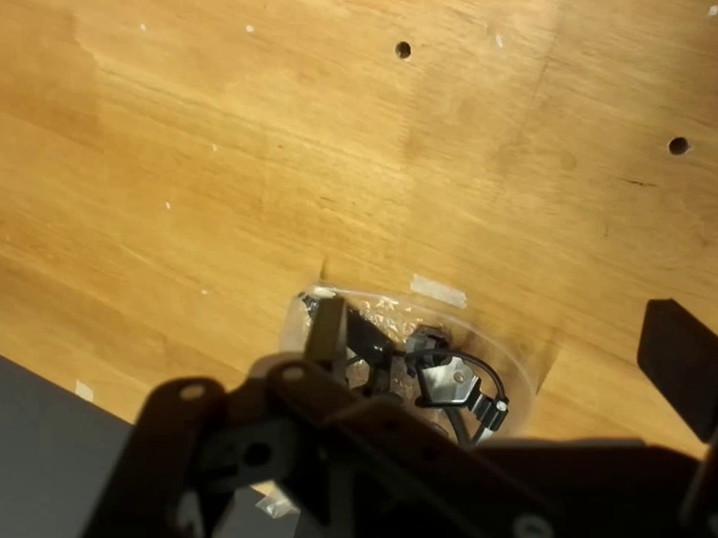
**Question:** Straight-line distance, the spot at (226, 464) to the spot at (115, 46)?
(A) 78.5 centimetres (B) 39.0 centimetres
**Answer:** (B) 39.0 centimetres

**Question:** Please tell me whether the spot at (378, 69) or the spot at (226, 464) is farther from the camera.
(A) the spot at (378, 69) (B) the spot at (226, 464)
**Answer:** (A) the spot at (378, 69)

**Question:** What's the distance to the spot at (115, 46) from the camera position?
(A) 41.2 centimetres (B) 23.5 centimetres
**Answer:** (A) 41.2 centimetres

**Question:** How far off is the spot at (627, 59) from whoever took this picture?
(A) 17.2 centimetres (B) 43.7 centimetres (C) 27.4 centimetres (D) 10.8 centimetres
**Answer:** (C) 27.4 centimetres

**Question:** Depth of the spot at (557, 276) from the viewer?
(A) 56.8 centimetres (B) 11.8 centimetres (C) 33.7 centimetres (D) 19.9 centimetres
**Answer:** (C) 33.7 centimetres

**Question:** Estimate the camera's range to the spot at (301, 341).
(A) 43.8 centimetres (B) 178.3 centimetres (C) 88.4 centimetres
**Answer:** (A) 43.8 centimetres

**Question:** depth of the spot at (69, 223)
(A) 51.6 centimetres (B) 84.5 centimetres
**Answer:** (A) 51.6 centimetres

